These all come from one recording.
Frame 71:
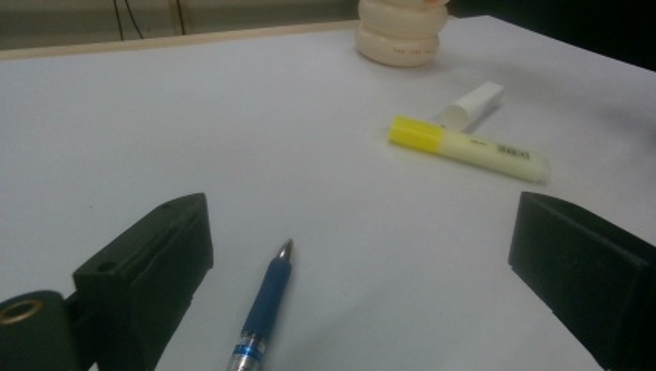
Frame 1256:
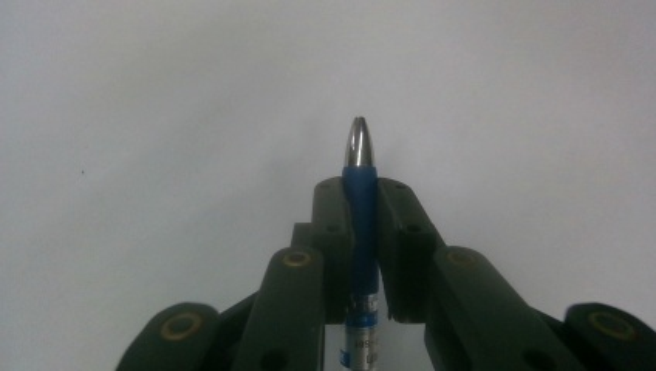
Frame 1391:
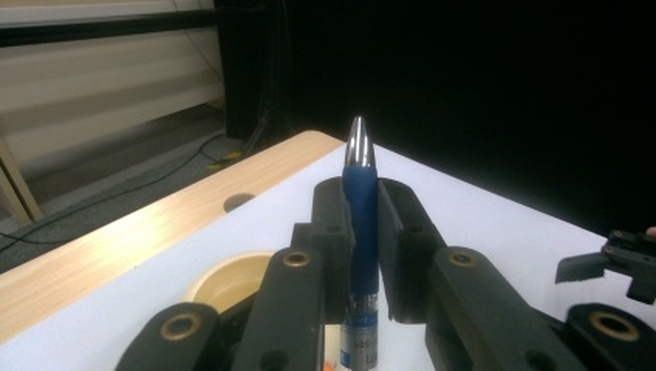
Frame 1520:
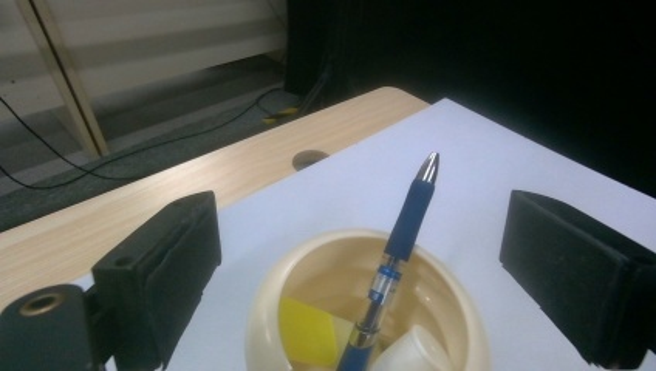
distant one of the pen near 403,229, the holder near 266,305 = pen
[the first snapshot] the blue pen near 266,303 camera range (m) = 0.15
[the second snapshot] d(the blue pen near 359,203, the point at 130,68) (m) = 0.13
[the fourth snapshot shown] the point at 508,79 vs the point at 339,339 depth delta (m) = 0.75
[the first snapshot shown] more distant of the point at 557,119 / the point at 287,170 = point at 557,119
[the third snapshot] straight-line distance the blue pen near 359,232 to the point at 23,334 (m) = 0.32
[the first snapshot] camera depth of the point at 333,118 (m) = 0.29
